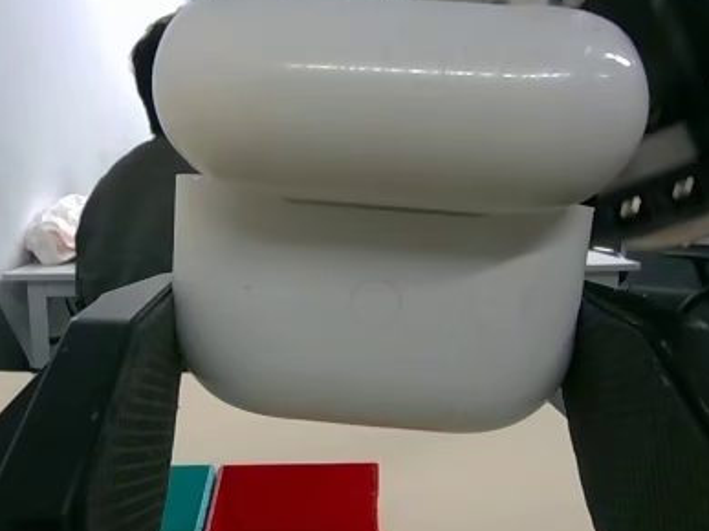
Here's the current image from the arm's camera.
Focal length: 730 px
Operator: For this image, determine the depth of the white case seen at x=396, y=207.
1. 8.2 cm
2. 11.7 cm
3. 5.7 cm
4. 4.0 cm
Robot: 1
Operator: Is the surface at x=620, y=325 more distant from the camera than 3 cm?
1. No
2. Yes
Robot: 2
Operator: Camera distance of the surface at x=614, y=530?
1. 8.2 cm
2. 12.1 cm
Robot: 1
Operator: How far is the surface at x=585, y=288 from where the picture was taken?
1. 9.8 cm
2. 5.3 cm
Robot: 1
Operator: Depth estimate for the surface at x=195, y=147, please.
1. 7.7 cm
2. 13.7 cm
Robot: 1
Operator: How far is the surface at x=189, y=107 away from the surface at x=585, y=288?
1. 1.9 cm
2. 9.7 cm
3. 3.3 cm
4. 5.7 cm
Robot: 4
